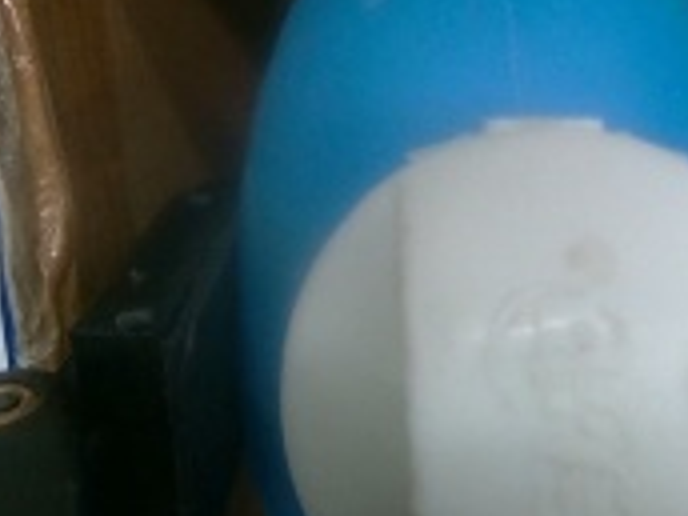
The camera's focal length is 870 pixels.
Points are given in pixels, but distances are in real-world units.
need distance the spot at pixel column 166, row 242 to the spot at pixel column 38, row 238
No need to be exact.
Roughly 14 millimeters
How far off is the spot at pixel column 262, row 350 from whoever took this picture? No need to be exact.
Roughly 83 millimeters
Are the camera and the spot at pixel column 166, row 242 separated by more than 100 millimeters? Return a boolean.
False
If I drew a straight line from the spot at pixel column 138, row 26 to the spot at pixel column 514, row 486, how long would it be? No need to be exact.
Roughly 91 millimeters
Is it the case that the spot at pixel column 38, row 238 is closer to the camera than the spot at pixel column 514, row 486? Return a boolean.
False
